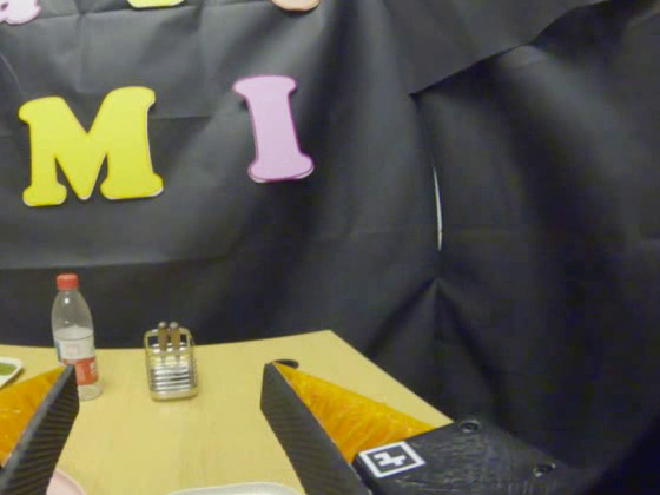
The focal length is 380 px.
- Let me check the distance from the spot at pixel <74, 0> to the spot at pixel <113, 288>. Give it in millimetres.
- Close to 926 mm.
- Depth reading at the spot at pixel <180, 81>? Give it in millimetres.
- Maybe 803 mm.
- Camera distance of the spot at pixel <284, 22>? Give it in millimetres.
- Somewhere near 880 mm.
